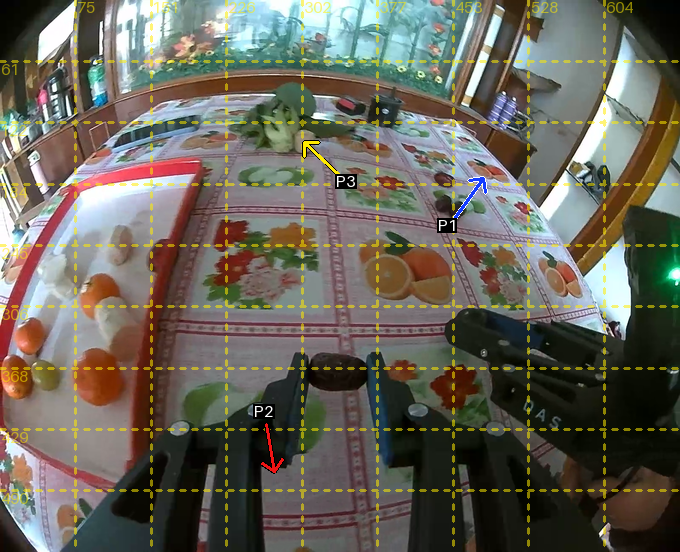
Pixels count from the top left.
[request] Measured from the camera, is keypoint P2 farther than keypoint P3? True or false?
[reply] false
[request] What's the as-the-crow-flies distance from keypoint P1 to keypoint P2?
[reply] Looks like 483 millimeters.
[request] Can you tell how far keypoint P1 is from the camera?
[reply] Roughly 368 millimeters.
